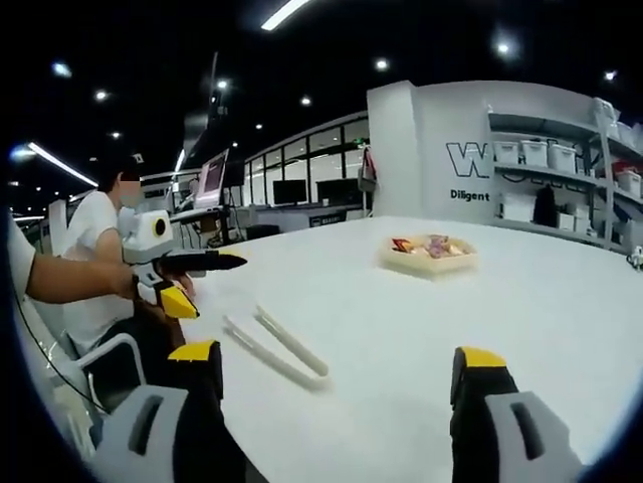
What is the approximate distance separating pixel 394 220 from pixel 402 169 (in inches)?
68.12

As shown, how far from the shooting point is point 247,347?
0.188 meters

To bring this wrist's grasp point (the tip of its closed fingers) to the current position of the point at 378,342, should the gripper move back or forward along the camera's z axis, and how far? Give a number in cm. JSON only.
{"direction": "forward", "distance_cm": 6.6}

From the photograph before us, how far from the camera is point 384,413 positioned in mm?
113

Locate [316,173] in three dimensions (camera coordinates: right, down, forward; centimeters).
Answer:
(-33.2, -162.6, 420.1)

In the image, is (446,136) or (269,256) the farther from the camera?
(446,136)

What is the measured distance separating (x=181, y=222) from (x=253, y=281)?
1.966ft

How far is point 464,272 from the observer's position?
0.349 meters

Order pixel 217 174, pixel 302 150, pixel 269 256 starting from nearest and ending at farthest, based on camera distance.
pixel 269 256 → pixel 217 174 → pixel 302 150

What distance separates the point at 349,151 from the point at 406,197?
1711mm

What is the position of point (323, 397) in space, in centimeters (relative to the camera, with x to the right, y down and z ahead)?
(-0.7, 10.9, 13.1)

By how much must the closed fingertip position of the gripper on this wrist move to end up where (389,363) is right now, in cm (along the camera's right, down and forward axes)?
(3.8, 4.3, 3.5)

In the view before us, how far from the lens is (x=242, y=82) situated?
82.85 inches

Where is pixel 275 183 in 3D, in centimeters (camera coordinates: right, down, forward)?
(-82.2, -98.0, 286.7)

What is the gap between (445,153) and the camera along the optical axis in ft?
7.320

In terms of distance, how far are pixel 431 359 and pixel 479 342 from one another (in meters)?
0.062

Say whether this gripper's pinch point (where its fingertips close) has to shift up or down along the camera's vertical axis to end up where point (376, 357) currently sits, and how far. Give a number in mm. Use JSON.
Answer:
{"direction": "down", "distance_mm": 41}

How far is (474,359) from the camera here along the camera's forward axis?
0.250 ft

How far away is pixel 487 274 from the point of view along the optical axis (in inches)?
12.98

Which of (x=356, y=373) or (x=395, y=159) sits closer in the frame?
(x=356, y=373)

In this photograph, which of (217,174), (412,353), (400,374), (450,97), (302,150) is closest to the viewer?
(400,374)

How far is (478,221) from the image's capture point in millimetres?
2157

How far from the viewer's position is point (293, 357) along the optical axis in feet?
0.579

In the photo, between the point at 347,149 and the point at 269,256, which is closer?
the point at 269,256

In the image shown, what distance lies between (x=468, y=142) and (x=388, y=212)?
1475 millimetres

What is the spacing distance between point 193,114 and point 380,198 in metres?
2.438

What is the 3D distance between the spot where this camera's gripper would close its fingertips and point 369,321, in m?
0.112
